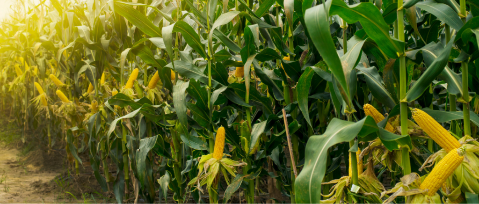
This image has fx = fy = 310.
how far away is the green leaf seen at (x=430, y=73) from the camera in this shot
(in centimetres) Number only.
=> 91.5
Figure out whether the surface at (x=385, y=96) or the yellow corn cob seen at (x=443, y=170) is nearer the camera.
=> yellow corn cob seen at (x=443, y=170)
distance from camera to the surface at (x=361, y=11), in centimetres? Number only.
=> 88.2
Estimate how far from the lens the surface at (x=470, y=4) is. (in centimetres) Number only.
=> 109.2
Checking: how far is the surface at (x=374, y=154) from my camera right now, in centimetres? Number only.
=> 114.6
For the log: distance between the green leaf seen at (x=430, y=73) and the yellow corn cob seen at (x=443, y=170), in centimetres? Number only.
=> 28.3
